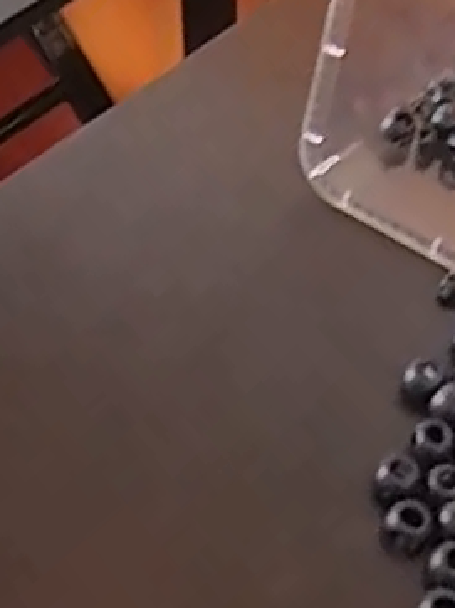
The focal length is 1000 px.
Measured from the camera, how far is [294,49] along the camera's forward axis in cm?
46.5

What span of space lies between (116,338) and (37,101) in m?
0.328

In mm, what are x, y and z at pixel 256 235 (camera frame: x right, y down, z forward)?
(13, -31, 454)

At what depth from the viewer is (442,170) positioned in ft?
1.520

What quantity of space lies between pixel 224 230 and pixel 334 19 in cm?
11.0

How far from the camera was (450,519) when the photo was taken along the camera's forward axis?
34.8cm

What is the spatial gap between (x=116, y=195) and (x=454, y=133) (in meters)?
0.153

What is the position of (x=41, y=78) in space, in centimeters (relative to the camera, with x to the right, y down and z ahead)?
(-13.3, -16.1, 69.6)

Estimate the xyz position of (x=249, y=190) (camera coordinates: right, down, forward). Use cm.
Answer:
(1.0, -5.2, 45.3)

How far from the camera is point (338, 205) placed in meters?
0.438

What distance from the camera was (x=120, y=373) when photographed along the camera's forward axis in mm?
437

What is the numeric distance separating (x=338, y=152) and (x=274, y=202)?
3.7cm

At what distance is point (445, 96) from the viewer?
474 millimetres

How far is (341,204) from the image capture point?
17.21 inches

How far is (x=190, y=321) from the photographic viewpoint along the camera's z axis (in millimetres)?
447

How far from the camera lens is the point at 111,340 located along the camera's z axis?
43.8 centimetres

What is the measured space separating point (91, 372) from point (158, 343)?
0.106ft
